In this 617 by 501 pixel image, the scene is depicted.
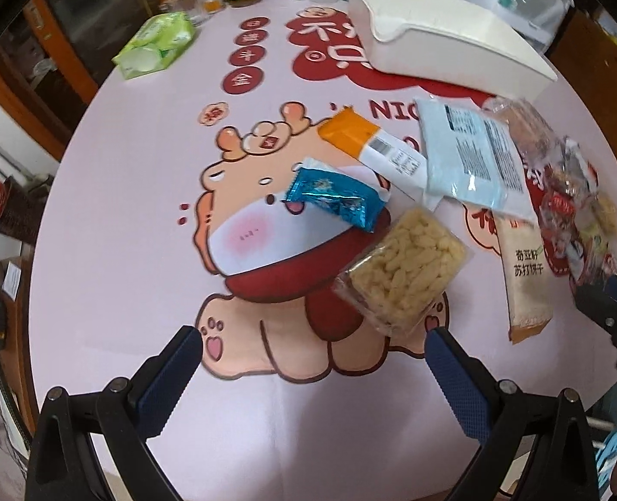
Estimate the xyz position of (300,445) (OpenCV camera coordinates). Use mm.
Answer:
(-7, 151, 165)

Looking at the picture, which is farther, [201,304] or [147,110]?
[147,110]

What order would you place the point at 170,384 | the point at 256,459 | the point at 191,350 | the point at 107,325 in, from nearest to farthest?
the point at 170,384
the point at 191,350
the point at 256,459
the point at 107,325

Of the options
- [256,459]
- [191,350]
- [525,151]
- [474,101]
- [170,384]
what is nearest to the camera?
[170,384]

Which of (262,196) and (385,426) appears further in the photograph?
(262,196)

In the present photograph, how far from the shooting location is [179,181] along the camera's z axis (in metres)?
0.24

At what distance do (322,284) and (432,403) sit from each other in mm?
136

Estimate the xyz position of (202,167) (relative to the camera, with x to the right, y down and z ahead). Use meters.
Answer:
(-0.104, -0.082, 0.239)

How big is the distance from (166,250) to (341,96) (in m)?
0.25

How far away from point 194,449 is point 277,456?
2.83 inches

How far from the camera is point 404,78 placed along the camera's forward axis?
0.28m

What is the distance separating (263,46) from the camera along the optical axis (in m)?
0.31

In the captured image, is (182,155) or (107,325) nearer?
(107,325)

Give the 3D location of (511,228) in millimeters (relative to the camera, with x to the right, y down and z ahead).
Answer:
(196, -22, 202)

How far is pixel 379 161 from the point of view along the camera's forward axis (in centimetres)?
22.0

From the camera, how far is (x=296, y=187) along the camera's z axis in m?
0.21

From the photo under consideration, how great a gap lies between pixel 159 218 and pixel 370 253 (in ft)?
0.63

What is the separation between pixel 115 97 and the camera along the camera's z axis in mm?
296

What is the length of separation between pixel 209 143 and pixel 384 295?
0.22 metres

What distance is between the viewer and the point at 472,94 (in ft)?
0.91

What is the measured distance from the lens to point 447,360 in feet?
0.28

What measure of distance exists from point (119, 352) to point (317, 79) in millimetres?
366

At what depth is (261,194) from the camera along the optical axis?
22.8 cm
